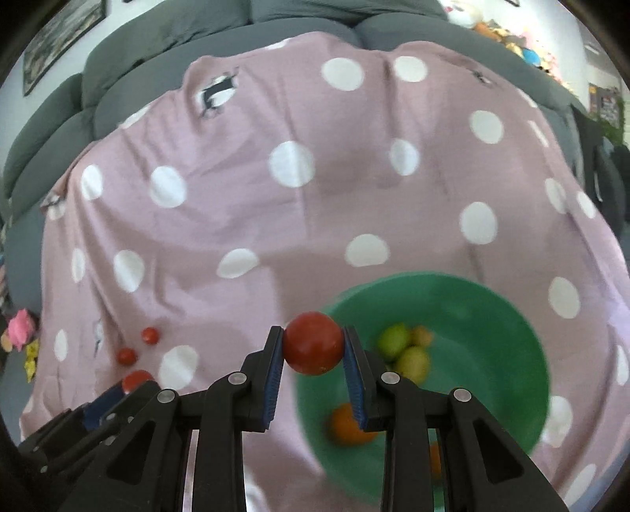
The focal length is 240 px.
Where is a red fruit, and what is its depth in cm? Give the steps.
Location: (314, 340)
Edge pixels: (313, 311), (313, 375)
Span in pixels = 375 - 311 = 64 px
Physical span ≈ 3.0 cm
Distance = focal length × physical span / span in pixels = 240 × 3.0 / 64 = 11.2 cm
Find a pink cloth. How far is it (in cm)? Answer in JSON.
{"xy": [340, 166], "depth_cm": 35.1}
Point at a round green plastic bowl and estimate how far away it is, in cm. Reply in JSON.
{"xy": [484, 349], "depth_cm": 19.4}
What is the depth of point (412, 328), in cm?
23.8
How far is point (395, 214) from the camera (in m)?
0.381
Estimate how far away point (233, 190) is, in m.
0.334
